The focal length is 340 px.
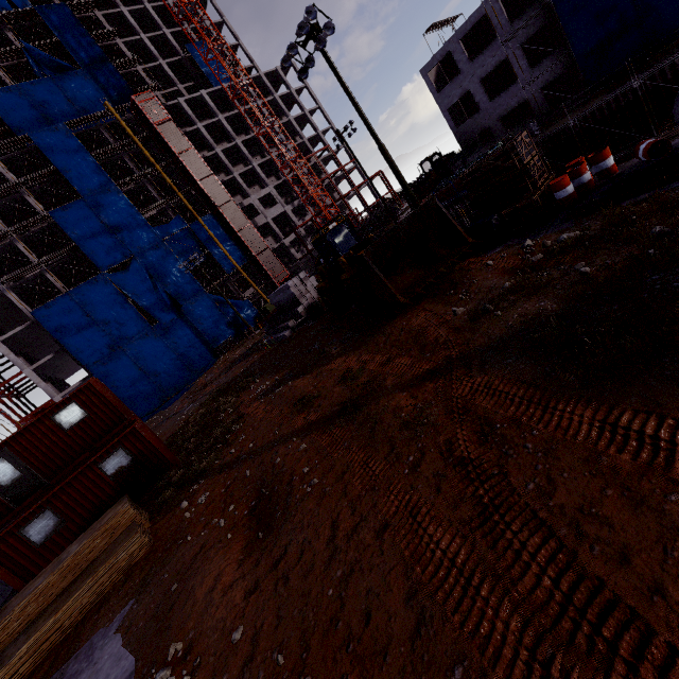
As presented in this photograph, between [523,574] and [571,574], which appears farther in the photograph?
[523,574]

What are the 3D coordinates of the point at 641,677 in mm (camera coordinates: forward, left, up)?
(2480, -2205, -2469)

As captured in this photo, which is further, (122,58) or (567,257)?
(122,58)

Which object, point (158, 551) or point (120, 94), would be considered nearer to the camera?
point (158, 551)

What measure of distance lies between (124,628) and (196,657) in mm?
3153

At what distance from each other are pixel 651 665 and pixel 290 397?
11.1 metres

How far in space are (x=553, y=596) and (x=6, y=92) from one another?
63.6 meters

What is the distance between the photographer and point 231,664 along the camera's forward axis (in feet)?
15.7

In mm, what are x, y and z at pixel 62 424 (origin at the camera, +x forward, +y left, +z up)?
(14773, 12073, -3716)

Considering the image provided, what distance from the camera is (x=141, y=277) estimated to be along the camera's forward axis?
41281mm

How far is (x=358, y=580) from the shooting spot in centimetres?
465

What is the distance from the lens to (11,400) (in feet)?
134

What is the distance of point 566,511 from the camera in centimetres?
374

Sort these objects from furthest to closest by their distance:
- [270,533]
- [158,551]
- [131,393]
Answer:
[131,393]
[158,551]
[270,533]

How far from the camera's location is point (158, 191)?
4938 centimetres

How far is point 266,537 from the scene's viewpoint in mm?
6887

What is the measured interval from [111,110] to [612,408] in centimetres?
5676

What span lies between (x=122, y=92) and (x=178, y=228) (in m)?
21.5

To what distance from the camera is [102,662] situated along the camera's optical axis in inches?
259

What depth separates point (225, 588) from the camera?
6070mm

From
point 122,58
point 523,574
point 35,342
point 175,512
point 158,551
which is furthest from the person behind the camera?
point 122,58

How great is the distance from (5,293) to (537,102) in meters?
56.5

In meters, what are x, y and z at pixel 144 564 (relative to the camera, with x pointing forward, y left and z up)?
(8.86, 5.08, -5.88)
